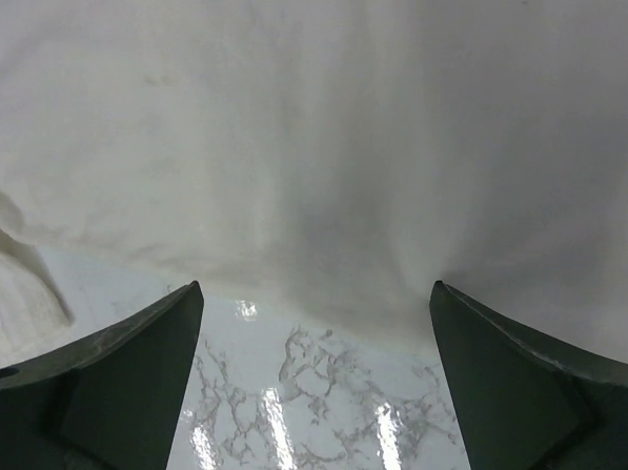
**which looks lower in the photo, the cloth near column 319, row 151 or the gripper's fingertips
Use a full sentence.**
The gripper's fingertips are lower in the photo.

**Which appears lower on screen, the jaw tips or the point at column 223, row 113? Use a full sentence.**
The jaw tips are lower in the photo.

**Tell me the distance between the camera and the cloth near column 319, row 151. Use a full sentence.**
The cloth near column 319, row 151 is at a depth of 15.4 centimeters.

